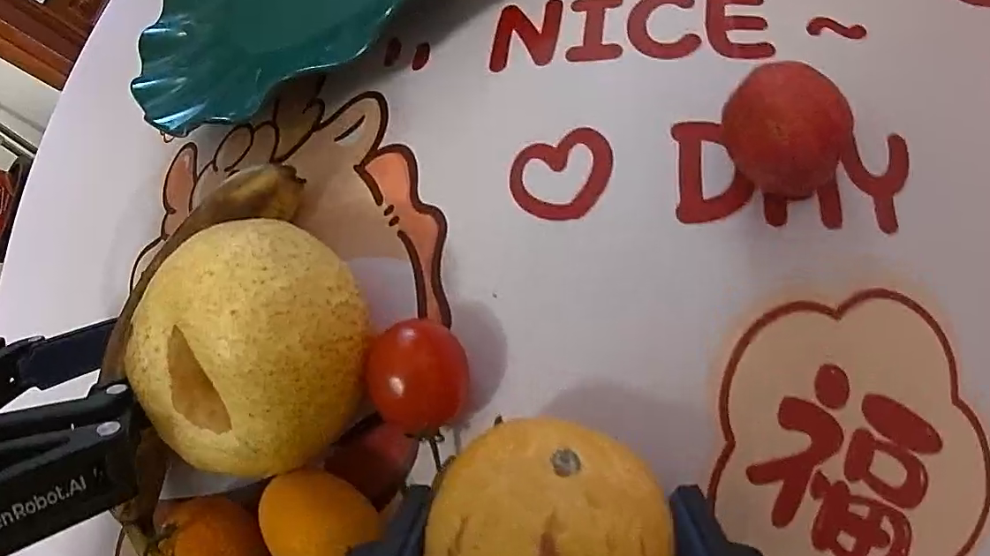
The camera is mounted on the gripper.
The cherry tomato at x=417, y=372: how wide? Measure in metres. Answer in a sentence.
To fit around the cherry tomato at x=417, y=372, the fingers should spread 0.028m.

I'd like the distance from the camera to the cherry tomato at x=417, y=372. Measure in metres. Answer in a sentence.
The estimated depth of the cherry tomato at x=417, y=372 from the camera is 0.124m.

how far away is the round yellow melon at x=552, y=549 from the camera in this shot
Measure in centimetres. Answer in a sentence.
The depth of the round yellow melon at x=552, y=549 is 8.8cm.

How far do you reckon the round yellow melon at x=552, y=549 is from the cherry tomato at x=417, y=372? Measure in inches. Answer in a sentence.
The Euclidean distance from the round yellow melon at x=552, y=549 to the cherry tomato at x=417, y=372 measures 2.2in.

